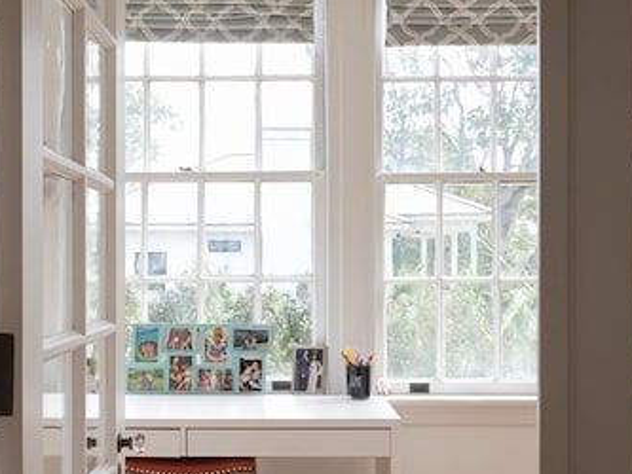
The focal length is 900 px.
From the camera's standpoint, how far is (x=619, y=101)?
118 cm

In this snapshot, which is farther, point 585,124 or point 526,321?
point 526,321

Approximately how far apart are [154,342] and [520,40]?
1971 mm

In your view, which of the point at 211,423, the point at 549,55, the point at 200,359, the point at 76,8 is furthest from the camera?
the point at 200,359

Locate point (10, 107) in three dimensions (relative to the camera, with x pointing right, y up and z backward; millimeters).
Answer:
(-396, 168, -1152)

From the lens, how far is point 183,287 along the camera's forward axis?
3831mm

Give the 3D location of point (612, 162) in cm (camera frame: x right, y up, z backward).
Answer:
(38, 10, -118)

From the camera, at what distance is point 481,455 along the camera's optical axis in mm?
3748

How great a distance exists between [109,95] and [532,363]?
2631 millimetres

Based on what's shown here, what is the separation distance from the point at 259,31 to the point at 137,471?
187 cm

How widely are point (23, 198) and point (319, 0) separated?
113 inches

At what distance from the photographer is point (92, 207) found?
5.45 ft

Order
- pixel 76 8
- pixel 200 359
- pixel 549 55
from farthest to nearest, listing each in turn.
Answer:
pixel 200 359 > pixel 76 8 > pixel 549 55

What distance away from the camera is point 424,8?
3.83 meters

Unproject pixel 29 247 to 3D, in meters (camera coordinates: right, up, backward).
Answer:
(-0.38, -0.01, -1.19)

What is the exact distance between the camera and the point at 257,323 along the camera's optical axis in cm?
383

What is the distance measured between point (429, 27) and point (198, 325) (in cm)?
158

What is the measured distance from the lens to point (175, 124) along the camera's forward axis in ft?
12.6

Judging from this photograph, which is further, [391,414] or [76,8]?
[391,414]

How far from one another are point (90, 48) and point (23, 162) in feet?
1.83

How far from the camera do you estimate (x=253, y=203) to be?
12.7 ft

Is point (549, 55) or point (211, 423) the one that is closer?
point (549, 55)

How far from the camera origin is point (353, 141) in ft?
12.5
